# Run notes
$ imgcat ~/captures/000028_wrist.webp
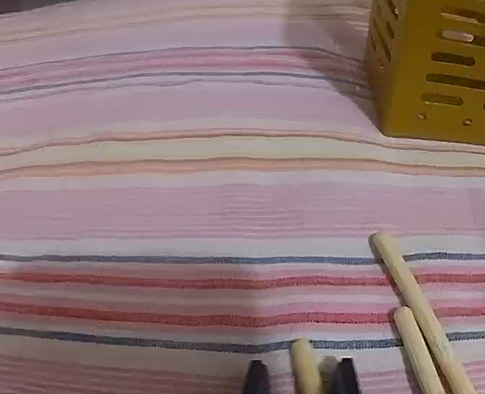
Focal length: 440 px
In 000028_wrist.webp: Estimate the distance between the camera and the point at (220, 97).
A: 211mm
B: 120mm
A
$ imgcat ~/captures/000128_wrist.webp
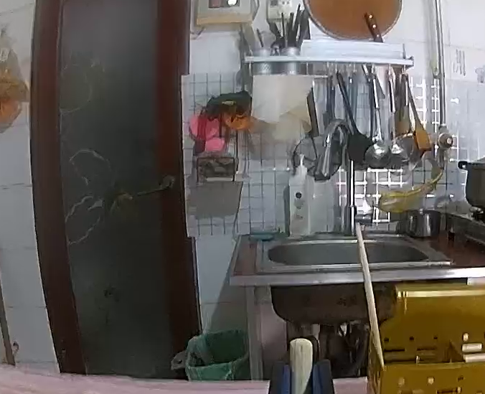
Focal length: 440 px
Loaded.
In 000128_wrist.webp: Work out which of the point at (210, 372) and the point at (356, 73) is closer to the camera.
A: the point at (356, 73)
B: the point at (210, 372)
B
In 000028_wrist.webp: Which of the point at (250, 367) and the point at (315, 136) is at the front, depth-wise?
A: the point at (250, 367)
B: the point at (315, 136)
A
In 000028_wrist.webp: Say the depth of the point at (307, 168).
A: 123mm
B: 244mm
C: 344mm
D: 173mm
D
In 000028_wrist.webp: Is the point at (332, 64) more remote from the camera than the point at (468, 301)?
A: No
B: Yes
B
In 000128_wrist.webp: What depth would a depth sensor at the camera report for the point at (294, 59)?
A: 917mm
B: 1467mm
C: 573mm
B
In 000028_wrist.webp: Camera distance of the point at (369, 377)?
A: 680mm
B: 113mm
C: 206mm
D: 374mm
B
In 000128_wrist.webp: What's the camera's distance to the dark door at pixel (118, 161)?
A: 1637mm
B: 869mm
A
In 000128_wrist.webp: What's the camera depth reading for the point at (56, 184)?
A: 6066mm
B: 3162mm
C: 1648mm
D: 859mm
C
